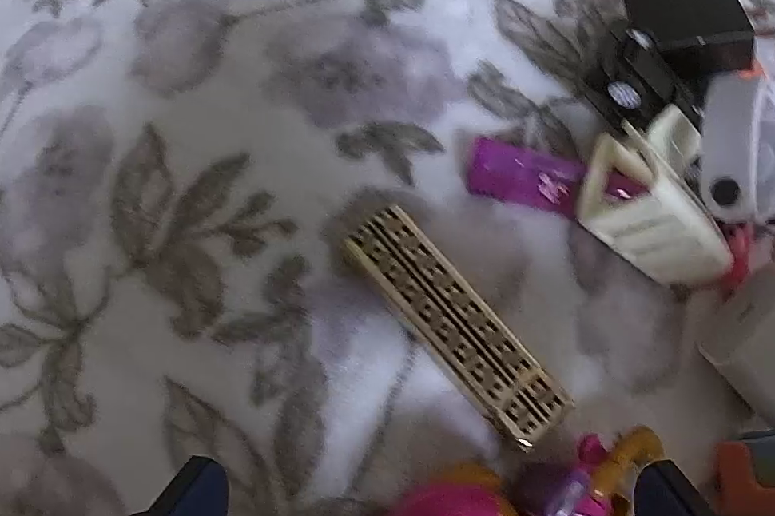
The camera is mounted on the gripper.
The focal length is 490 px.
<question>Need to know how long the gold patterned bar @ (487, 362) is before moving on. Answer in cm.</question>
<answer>7.9 cm</answer>
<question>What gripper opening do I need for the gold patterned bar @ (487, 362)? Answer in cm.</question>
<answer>2.0 cm</answer>
